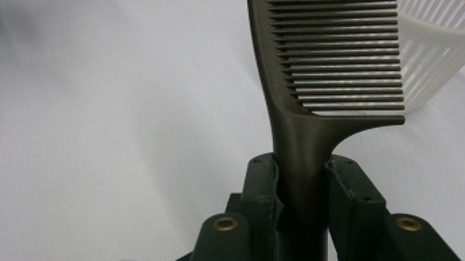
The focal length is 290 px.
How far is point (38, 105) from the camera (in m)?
0.226
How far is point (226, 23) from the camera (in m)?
0.281
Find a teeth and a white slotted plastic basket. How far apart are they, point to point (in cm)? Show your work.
Teeth: at (336, 45), depth ≈ 9.4 cm
White slotted plastic basket: at (436, 36), depth ≈ 15.9 cm
Gap across the image ≈ 7.5 cm
Depth gap = 15.9 - 9.4 = 6.5 cm
Straight-line distance = sqrt(gap across the image^2 + depth gap^2) = sqrt(7.5^2 + 6.5^2) = 9.9 cm
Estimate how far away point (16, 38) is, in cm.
25.4
